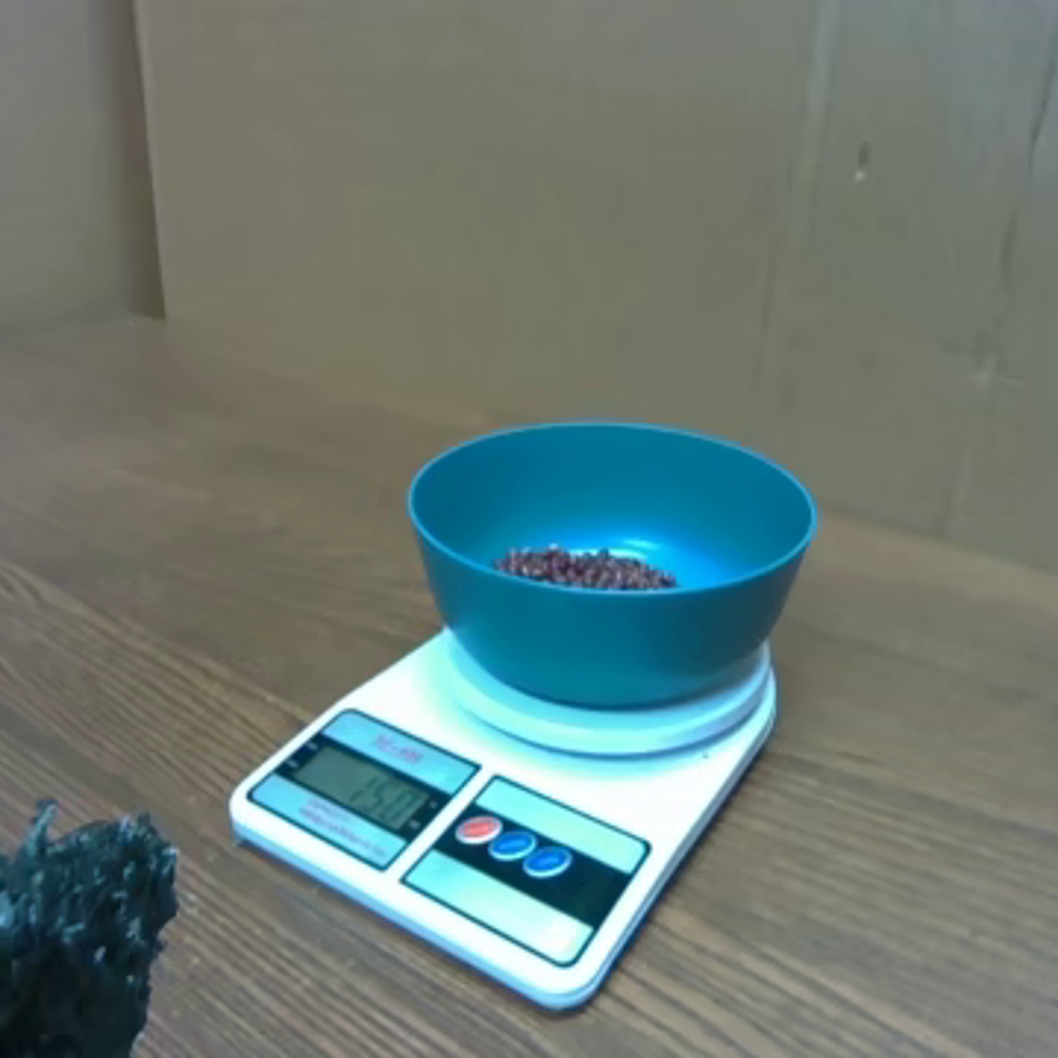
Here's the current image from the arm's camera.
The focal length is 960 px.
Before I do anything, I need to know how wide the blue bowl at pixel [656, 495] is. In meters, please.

0.136 meters wide.

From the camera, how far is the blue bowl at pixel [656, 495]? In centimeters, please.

Depth: 47.3 centimeters.

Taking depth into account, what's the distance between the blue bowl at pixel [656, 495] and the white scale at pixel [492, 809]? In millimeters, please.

I'd say 186 millimeters.

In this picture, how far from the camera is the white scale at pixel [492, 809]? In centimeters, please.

Estimated at 34.2 centimeters.

